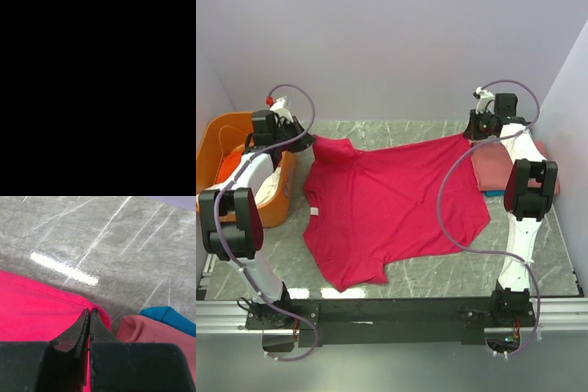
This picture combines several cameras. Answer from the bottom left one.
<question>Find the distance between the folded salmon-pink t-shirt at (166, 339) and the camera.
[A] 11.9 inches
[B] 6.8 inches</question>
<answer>B</answer>
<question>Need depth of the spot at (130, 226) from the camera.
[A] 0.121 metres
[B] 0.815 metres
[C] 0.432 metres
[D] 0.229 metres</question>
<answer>D</answer>
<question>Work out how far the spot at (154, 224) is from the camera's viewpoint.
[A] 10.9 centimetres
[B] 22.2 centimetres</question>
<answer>B</answer>
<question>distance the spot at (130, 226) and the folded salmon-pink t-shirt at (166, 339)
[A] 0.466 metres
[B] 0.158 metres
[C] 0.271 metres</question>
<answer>B</answer>
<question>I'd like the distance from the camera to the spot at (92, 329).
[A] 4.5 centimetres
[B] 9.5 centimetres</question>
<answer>B</answer>
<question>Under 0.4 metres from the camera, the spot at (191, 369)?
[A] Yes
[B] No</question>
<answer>A</answer>
